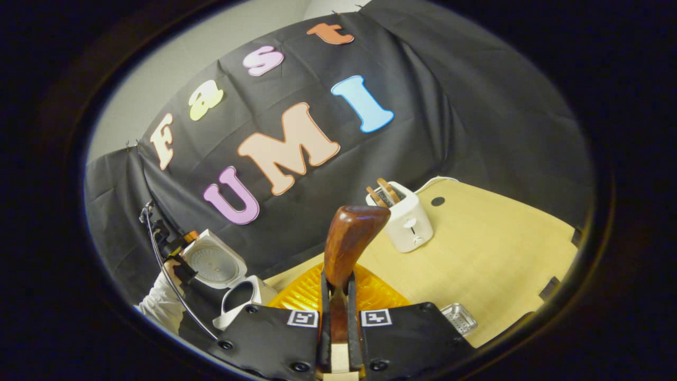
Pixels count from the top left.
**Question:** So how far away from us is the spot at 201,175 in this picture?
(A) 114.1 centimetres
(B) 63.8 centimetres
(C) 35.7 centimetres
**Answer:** B

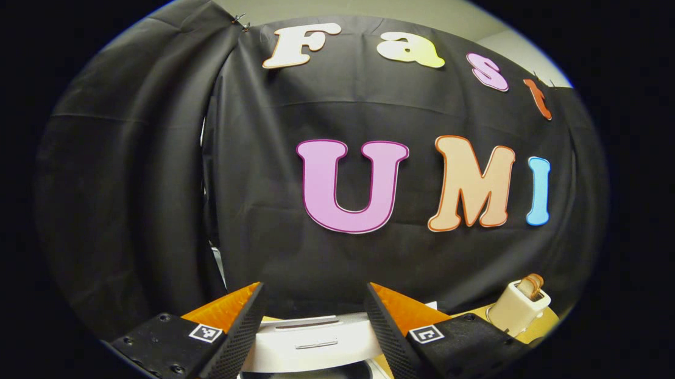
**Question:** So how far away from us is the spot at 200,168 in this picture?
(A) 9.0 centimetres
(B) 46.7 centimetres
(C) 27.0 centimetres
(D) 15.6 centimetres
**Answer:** B

